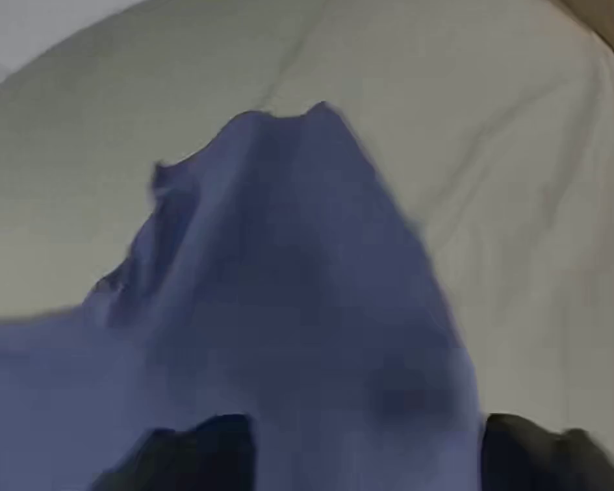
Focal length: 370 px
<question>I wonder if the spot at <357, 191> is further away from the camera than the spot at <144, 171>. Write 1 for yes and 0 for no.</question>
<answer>0</answer>
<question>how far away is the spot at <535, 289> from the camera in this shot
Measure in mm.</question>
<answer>164 mm.</answer>
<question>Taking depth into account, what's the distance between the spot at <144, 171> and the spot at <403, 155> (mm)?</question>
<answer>203 mm.</answer>
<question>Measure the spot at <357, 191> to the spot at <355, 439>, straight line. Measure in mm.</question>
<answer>142 mm.</answer>
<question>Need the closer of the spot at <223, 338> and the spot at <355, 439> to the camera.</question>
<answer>The spot at <355, 439>.</answer>
